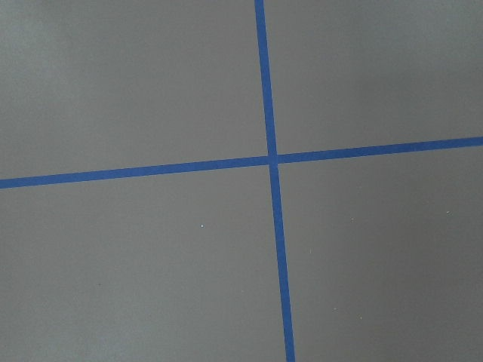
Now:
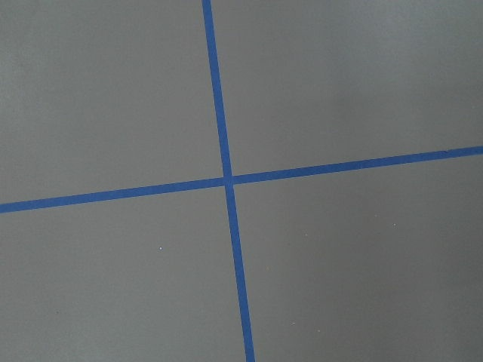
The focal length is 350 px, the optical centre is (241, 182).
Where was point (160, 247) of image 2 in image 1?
[201, 225]
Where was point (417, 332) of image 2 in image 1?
[465, 325]
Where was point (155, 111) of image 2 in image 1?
[200, 85]
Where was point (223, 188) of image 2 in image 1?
[267, 167]
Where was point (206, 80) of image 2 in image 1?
[253, 53]
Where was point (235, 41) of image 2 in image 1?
[285, 11]
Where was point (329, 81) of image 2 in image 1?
[384, 56]
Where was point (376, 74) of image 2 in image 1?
[437, 49]
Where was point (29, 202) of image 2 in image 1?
[73, 174]
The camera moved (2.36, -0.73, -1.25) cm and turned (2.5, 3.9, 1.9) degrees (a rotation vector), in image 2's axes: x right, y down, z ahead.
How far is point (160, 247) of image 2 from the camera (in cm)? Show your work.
Same point in image 1: (201, 225)
Lens distortion: small
Without the rotation = (201, 225) rotated by (-2.5, -3.9, -1.9) degrees = (178, 243)
Disparity in x = 178 − 160 = 18 px
Pixels from centre = 178 − 241 = -63 px
Depth = (focal length × move right − pixels from centre × move ahead) / disparity = (350 × 2.36 − (-63) × (-1.25)) / 18 = (826 − 78.75) / 18 = 747.25 / 18 = 41.5 cm
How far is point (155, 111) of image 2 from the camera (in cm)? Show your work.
Same point in image 1: (200, 85)
Lens distortion: small
Without the rotation = (200, 85) rotated by (-2.5, -3.9, -1.9) degrees = (173, 102)
Disparity in x = 173 − 155 = 18 px
Pixels from centre = 173 − 241 = -68 px
Depth = (focal length × move right − pixels from centre × move ahead) / disparity = (350 × 2.36 − (-68) × (-1.25)) / 18 = (826 − 85) / 18 = 741 / 18 = 41.2 cm
